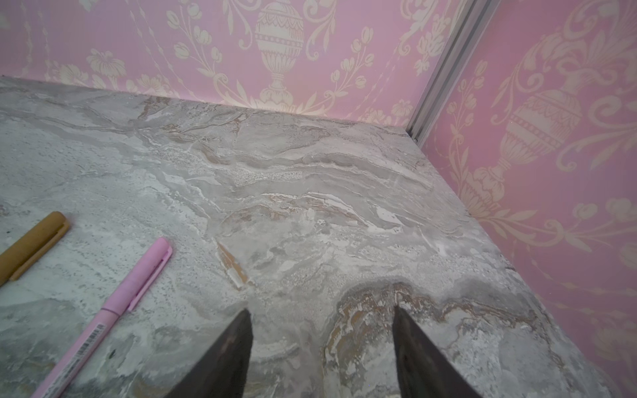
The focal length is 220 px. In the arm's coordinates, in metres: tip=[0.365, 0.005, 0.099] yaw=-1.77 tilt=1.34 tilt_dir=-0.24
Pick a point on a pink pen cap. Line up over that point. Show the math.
Pink pen cap: at (140, 278)
Where the gripper would land: (294, 380)
Error right in the image ≈ -0.123 m
Error up in the image ≈ 0.052 m
Image right, in the arm's axes = (cos(yaw), sin(yaw)) = (cos(-1.77), sin(-1.77)) = (-0.198, -0.980)
Image up, in the arm's axes = (-sin(yaw), cos(yaw)) = (0.980, -0.198)
Move = error right × image right + error up × image up = -0.123 × (-0.198, -0.980) + 0.052 × (0.980, -0.198) = (0.075, 0.110) m
Target = tip + move = (0.365, 0.005) + (0.075, 0.110) = (0.440, 0.115) m
Distance to move = √(0.075² + 0.110²) = 0.133 m
Lined up already (within 0.02 m)? 0.133 ≥ 0.02, so no
